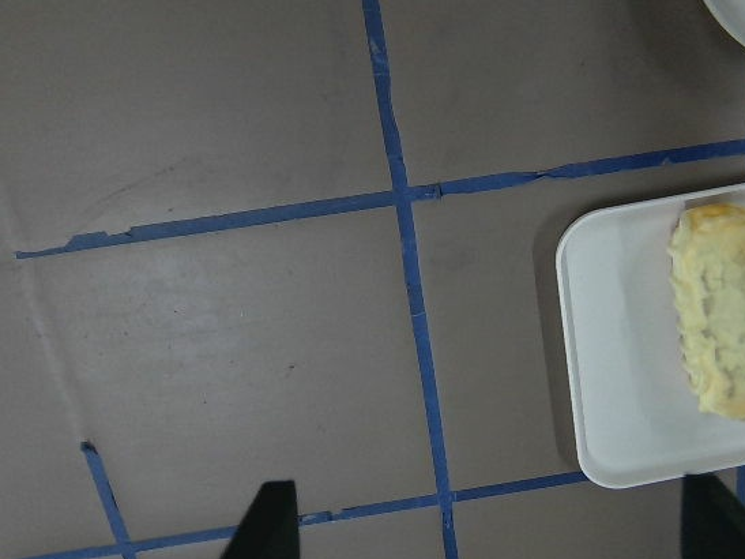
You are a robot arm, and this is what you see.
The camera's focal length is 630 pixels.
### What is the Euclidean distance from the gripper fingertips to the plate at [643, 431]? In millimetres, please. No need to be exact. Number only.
357

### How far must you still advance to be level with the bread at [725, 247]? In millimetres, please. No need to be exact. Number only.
241

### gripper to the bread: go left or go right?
right

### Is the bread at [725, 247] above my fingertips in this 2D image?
yes

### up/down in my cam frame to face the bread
up

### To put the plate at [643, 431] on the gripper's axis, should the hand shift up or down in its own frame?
down

